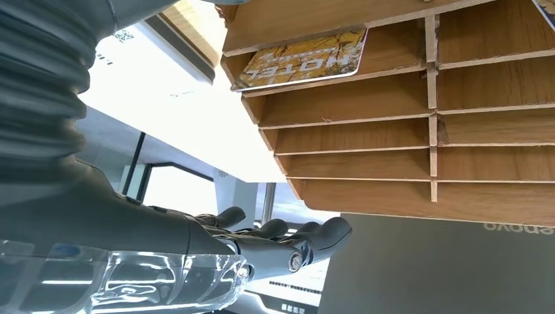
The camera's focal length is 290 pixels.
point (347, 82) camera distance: 16.5 cm.
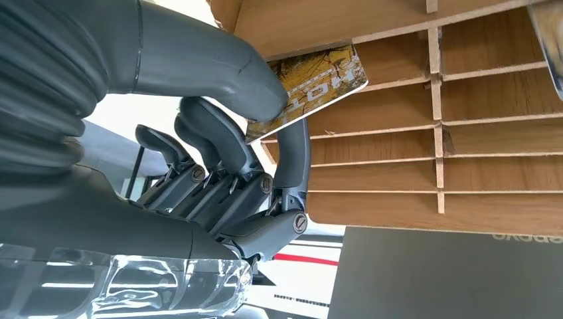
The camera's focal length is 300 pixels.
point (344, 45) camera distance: 12.1 cm.
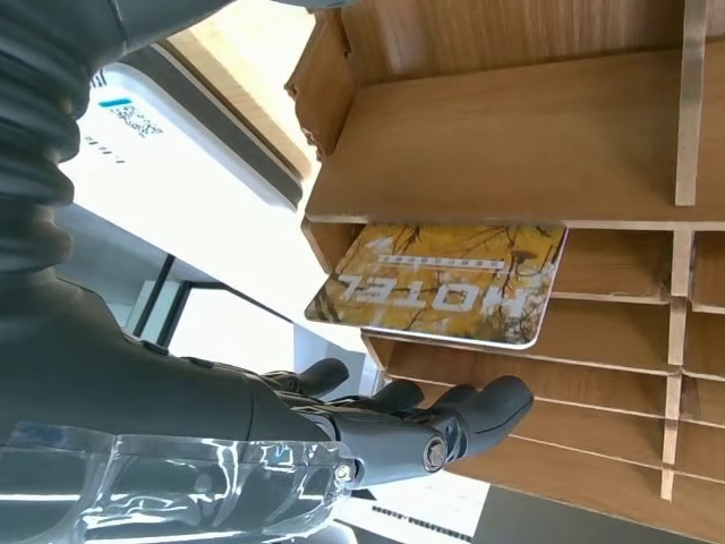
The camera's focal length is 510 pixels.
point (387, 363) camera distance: 19.0 cm.
